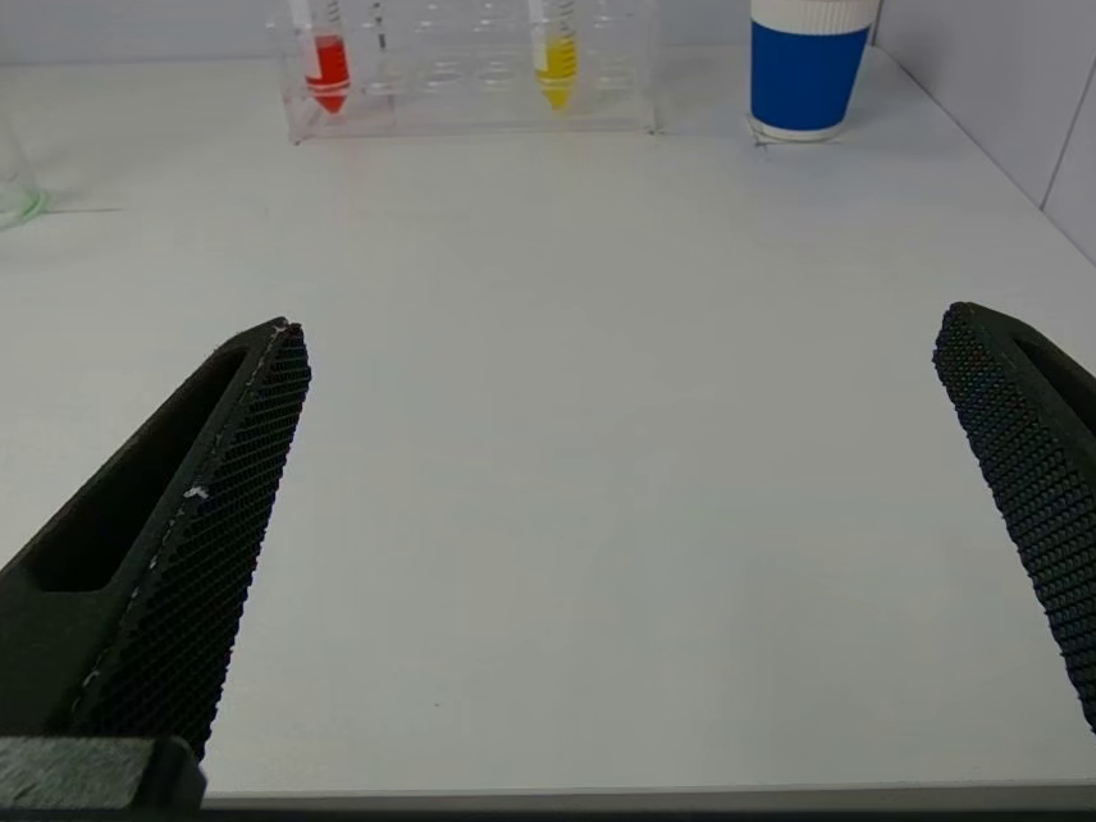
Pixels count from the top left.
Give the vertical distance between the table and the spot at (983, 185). 0 cm.
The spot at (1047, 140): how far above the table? 3 cm.
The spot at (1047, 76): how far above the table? 6 cm.
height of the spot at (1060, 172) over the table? 2 cm.
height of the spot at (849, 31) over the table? 7 cm.
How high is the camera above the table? 21 cm.
